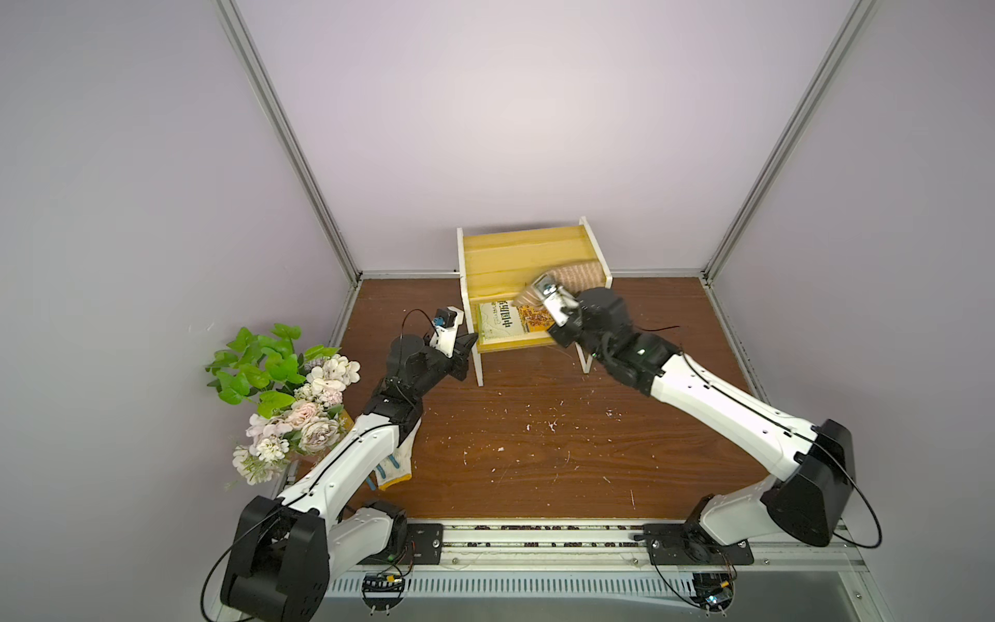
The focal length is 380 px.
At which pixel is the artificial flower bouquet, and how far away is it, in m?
(299, 386), 0.662 m
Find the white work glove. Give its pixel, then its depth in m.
(397, 467), 0.840 m
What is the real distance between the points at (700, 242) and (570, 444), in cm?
74.2
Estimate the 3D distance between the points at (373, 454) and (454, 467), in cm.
35.5
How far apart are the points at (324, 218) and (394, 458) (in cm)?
68.7
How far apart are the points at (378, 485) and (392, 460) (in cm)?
5.8
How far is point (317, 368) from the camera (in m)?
0.667
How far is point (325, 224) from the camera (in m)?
1.083
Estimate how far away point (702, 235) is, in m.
1.163
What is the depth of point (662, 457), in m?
0.861
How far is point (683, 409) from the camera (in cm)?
52.5
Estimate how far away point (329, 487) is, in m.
0.461
